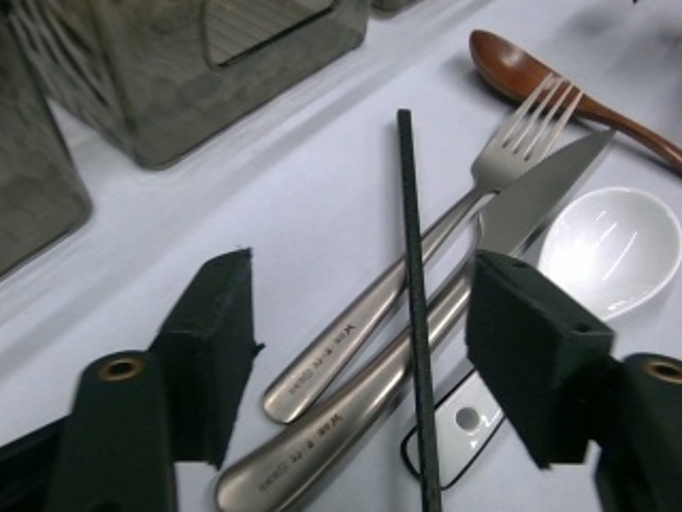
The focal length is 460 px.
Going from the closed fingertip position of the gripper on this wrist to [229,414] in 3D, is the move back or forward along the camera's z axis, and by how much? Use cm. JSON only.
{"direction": "back", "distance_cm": 3.6}

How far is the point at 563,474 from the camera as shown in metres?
0.14

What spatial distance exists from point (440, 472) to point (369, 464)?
2.0cm

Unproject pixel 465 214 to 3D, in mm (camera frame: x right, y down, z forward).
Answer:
(50, -17, 191)

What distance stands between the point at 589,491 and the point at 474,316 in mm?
79

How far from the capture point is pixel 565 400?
2.82 inches

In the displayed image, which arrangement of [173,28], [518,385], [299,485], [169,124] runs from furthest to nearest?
[169,124], [173,28], [299,485], [518,385]

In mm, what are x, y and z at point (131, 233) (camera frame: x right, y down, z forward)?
(-78, -8, 168)

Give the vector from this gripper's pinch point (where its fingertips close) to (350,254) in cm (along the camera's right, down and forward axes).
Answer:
(-0.1, -0.8, 6.1)

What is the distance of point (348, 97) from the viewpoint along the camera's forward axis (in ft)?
0.76

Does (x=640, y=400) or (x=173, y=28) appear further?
(x=173, y=28)

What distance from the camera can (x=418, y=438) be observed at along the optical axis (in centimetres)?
13.3

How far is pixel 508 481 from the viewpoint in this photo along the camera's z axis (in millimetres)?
136

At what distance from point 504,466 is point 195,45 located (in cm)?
17.1

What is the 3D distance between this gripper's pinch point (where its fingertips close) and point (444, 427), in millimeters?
53

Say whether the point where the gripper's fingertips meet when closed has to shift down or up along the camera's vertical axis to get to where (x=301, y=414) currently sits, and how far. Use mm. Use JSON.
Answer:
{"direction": "down", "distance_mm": 40}

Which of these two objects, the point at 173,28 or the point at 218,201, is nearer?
the point at 173,28

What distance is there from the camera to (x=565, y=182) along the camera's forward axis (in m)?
0.21

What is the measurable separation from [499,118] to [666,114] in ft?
0.32

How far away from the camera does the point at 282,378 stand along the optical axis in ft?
0.47

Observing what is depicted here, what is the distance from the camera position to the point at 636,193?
17.8 centimetres

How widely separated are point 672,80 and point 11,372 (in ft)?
1.16

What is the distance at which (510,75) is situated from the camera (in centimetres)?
23.0

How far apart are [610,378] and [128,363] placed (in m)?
0.07

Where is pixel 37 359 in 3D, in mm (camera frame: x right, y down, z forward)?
(-94, 32, 138)

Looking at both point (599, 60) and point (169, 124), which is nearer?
point (169, 124)

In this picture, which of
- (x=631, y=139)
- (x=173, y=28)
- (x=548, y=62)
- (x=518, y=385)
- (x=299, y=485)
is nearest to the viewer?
(x=518, y=385)
